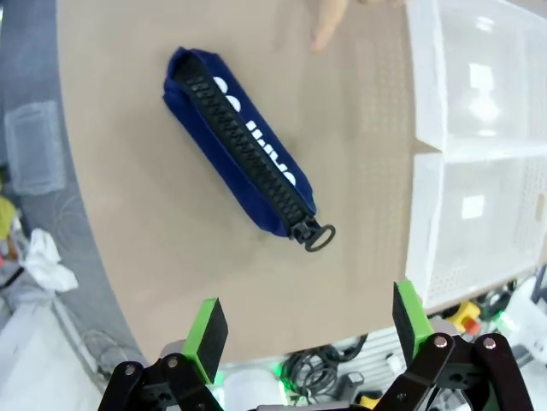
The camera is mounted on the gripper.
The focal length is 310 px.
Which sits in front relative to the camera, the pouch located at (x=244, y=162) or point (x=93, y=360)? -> pouch located at (x=244, y=162)
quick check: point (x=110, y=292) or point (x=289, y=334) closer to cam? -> point (x=289, y=334)
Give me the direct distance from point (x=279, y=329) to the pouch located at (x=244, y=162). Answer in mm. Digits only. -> 297
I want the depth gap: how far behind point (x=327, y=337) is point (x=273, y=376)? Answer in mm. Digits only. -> 168
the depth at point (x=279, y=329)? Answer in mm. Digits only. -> 452
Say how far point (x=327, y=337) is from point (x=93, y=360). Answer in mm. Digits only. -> 1670
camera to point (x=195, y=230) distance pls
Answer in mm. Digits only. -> 375
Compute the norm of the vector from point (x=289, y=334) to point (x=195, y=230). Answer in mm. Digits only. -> 224
